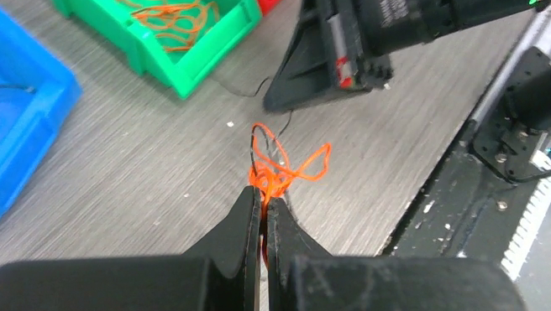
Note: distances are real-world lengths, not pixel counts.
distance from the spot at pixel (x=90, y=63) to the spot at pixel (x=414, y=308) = 0.370 meters.
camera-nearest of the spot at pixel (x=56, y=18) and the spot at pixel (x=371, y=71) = The spot at pixel (x=371, y=71).
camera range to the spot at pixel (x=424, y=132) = 0.408 meters.
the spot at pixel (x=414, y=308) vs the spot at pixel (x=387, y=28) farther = The spot at pixel (x=387, y=28).
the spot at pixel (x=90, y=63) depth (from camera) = 0.336 meters.
